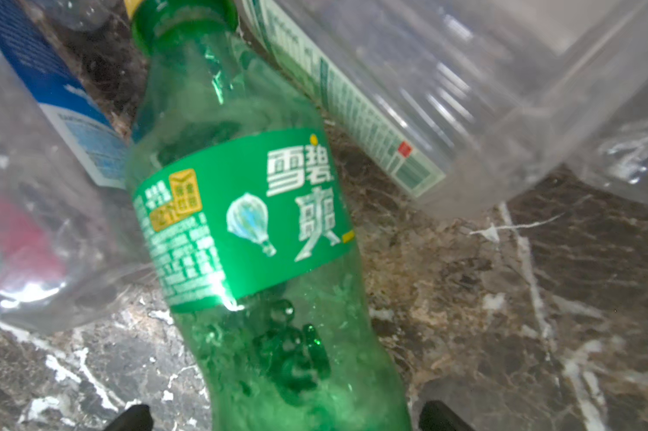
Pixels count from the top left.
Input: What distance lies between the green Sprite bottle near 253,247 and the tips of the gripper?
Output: 6.0 centimeters
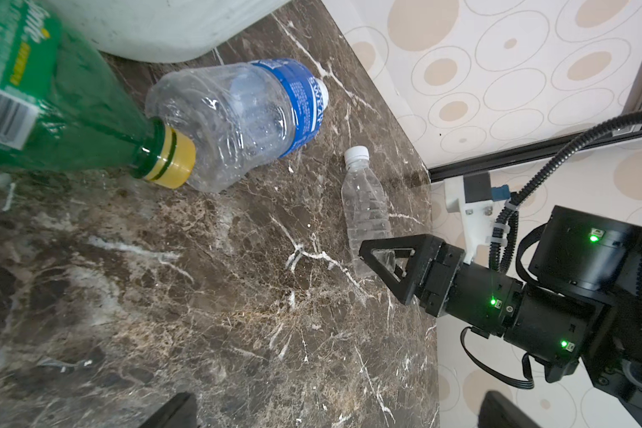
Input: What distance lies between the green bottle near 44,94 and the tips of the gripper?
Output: 14.1 centimeters
